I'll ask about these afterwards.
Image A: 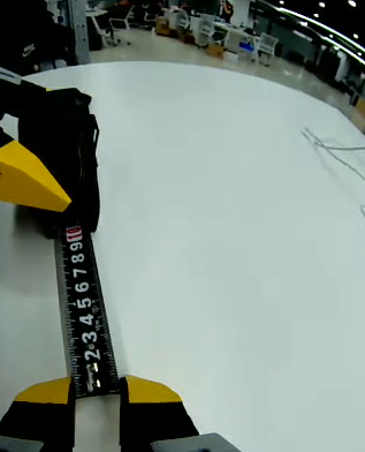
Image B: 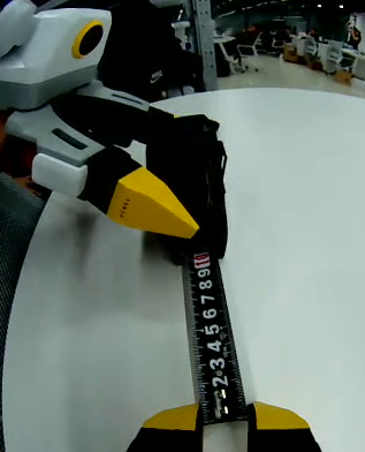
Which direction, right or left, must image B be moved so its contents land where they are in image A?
Left
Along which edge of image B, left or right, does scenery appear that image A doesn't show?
Left
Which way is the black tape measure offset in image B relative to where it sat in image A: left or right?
Right
